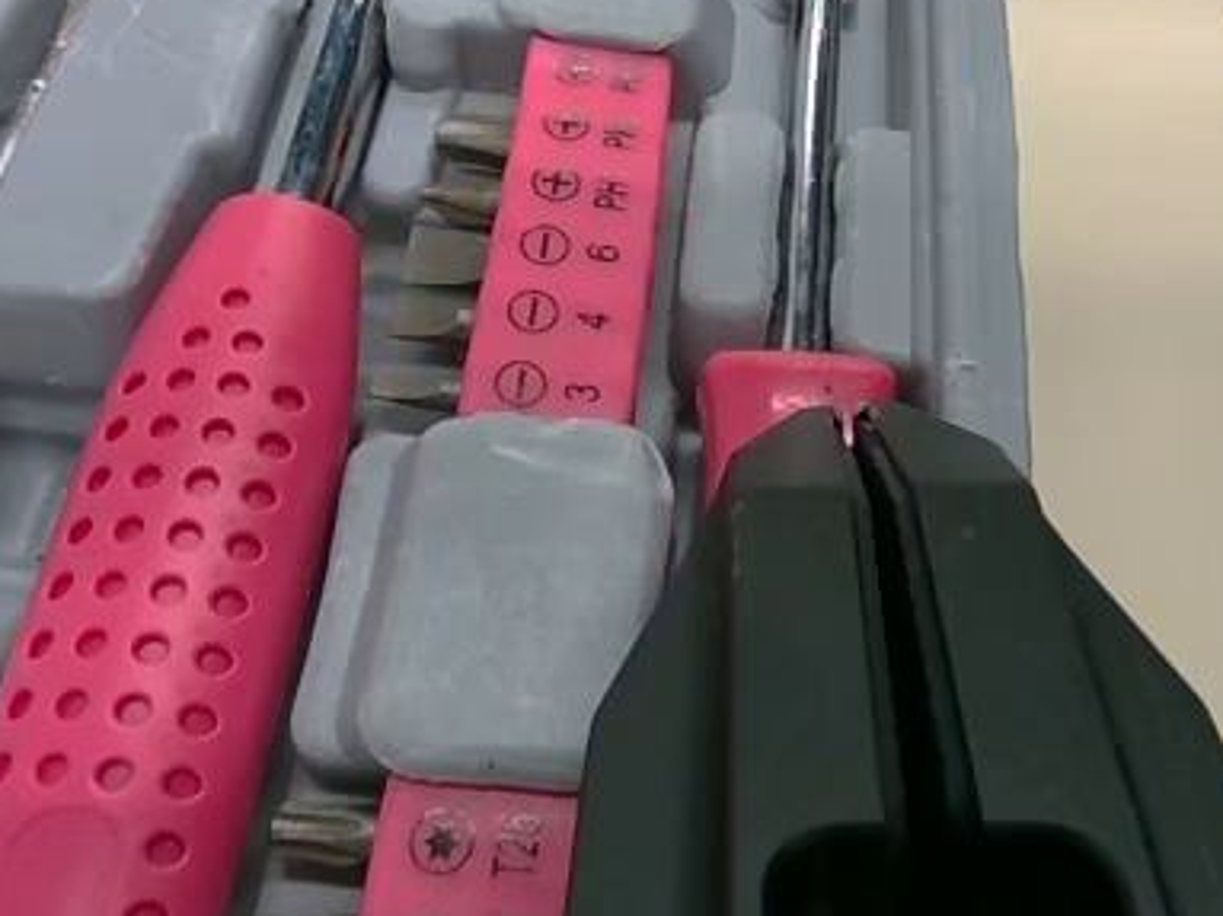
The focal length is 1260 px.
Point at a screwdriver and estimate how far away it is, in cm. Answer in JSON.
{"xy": [78, 901], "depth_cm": 8.5}
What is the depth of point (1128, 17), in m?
0.166
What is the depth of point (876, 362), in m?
0.120
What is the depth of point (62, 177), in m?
0.118
